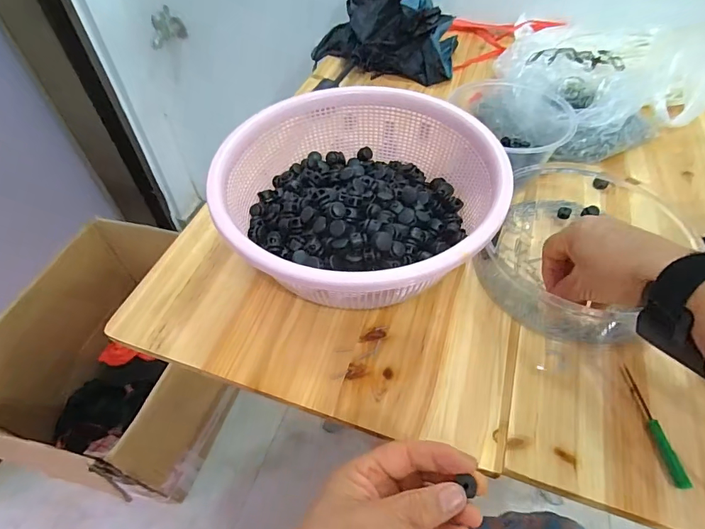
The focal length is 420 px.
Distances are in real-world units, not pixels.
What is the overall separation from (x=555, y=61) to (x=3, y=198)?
128.7 cm

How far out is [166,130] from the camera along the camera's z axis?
127.1cm

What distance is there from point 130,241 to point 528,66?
3.307 ft

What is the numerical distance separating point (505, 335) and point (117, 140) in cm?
123.4

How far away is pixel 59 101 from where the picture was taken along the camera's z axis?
1.06m

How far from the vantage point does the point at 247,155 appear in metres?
0.57

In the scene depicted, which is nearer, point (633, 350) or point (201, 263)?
point (633, 350)

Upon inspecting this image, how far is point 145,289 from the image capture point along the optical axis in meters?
0.44

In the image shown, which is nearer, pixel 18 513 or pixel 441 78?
pixel 441 78

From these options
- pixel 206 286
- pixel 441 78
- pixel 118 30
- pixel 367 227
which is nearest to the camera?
pixel 367 227

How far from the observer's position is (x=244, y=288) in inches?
17.18

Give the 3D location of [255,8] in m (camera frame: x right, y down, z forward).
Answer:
(-0.284, -0.751, 1.233)

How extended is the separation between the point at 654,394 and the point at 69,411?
1277 millimetres

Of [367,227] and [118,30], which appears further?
[118,30]

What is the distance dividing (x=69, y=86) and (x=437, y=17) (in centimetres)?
91.6

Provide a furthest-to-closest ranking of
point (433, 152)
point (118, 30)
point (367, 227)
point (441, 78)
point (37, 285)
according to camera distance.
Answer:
point (118, 30) → point (37, 285) → point (441, 78) → point (433, 152) → point (367, 227)

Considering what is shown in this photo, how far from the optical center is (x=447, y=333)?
1.311 feet

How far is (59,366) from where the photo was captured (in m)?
1.04

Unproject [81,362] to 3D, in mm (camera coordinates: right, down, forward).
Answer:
(-698, 253, 1084)

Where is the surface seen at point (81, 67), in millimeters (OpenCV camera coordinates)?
(-673, -490, 1047)

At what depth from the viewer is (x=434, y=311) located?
0.41 metres

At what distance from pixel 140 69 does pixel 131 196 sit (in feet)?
1.29

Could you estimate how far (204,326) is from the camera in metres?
0.41
